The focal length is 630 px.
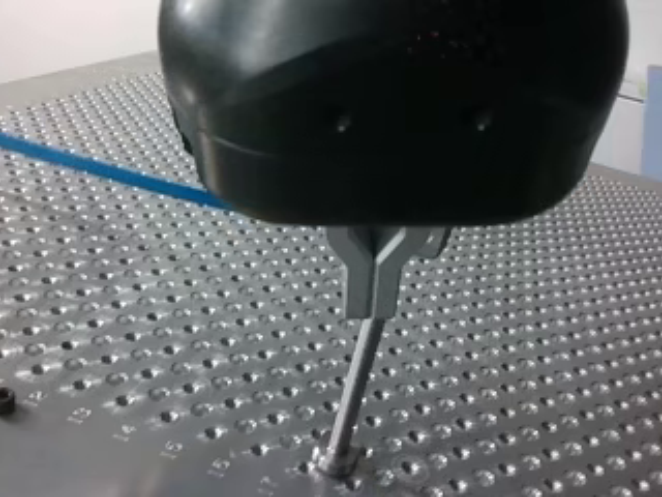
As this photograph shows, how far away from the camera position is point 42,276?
1.071 feet

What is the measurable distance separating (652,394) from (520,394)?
0.088 metres

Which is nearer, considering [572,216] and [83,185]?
[83,185]

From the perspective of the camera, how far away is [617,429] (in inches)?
12.38

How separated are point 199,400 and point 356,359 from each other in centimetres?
8.0

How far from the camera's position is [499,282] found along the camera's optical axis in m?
0.437

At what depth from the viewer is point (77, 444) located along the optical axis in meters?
0.234

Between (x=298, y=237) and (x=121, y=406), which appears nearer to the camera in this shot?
(x=121, y=406)

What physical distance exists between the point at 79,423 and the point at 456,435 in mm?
161

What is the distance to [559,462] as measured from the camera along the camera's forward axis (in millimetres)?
283

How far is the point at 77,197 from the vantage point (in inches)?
16.39

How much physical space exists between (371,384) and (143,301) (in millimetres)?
127

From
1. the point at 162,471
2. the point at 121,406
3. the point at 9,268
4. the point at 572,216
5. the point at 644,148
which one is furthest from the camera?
the point at 644,148

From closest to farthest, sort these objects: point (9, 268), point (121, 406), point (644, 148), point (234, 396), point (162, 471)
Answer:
1. point (162, 471)
2. point (121, 406)
3. point (234, 396)
4. point (9, 268)
5. point (644, 148)

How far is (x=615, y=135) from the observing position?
1.134 m

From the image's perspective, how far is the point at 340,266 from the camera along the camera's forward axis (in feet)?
1.339

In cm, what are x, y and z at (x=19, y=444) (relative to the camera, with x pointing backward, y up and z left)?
(-22.8, -7.2, 11.4)

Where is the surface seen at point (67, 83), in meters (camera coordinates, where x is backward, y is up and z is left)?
(-0.632, 0.165, 0.264)

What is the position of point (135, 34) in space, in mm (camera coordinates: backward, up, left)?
(-1397, 473, 432)

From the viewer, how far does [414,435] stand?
11.05 inches

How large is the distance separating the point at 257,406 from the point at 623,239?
42.8 centimetres

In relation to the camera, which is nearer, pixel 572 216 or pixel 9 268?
pixel 9 268

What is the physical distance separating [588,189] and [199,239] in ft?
1.553
